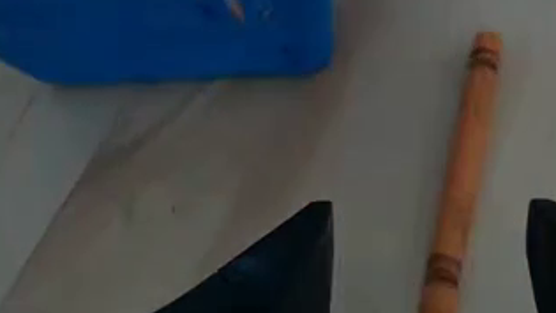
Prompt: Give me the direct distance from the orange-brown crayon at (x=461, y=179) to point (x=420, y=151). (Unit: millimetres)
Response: Roughly 15 millimetres.

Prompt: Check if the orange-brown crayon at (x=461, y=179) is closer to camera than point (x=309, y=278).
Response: Nope.

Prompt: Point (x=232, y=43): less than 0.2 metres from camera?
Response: Yep.

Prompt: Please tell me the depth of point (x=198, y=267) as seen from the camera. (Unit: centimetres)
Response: Roughly 14.9 centimetres.

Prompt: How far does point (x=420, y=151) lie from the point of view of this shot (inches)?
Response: Roughly 5.9 inches.

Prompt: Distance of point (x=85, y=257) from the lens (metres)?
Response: Roughly 0.158 metres.

